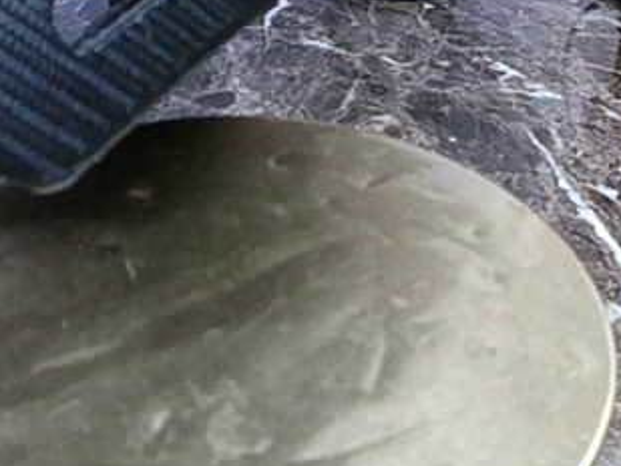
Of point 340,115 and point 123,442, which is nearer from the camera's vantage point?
point 123,442

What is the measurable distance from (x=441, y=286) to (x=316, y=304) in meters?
0.015

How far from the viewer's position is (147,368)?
6.9 centimetres

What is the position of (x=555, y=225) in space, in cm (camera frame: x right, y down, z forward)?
(7.7, -0.1, 20.8)

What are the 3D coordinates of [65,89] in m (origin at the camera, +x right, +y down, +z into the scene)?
(-0.025, -0.014, 0.066)

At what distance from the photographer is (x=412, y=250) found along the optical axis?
8.6cm

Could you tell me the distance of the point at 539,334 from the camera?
7.6 centimetres

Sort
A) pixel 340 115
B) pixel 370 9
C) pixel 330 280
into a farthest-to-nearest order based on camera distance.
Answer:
pixel 370 9, pixel 340 115, pixel 330 280

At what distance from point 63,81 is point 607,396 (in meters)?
0.066

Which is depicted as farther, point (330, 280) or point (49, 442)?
point (330, 280)

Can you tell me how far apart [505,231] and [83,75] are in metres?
0.056

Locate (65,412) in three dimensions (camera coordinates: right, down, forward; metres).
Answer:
(-0.023, 0.018, 0.063)

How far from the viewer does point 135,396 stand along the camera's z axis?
6.6 cm

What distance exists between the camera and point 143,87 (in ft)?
0.237

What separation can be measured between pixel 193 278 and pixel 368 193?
0.092 feet

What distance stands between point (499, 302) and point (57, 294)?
2.01 inches

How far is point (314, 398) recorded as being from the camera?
0.224ft

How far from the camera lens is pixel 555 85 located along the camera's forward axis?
0.964ft

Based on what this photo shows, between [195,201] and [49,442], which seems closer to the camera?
[49,442]

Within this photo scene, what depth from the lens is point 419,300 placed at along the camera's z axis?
0.079m

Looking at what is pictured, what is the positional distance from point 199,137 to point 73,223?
0.99 inches

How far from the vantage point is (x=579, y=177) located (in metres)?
0.230

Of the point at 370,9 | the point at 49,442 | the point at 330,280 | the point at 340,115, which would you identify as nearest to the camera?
the point at 49,442
